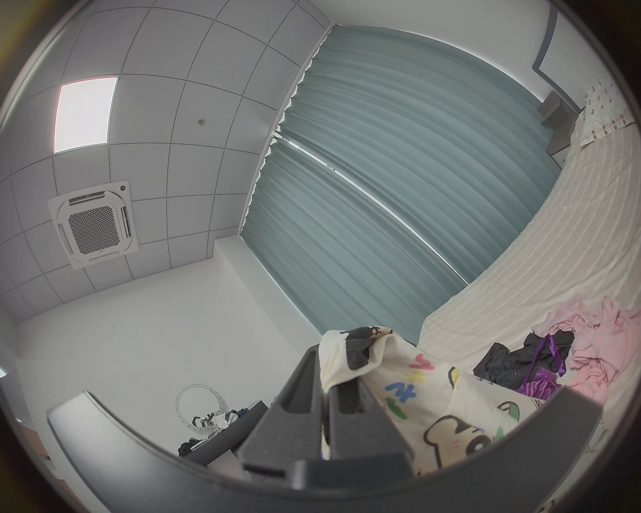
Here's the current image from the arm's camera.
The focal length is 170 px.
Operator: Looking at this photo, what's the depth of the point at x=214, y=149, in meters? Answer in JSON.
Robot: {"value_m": 1.52}
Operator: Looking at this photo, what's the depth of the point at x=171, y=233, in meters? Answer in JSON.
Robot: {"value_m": 1.77}
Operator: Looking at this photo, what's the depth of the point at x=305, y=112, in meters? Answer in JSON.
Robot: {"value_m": 1.55}
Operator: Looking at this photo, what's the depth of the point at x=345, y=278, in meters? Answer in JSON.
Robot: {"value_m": 1.78}
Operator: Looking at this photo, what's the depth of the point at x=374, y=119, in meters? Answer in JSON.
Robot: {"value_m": 1.21}
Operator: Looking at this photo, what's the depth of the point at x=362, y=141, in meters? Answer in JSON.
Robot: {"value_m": 1.33}
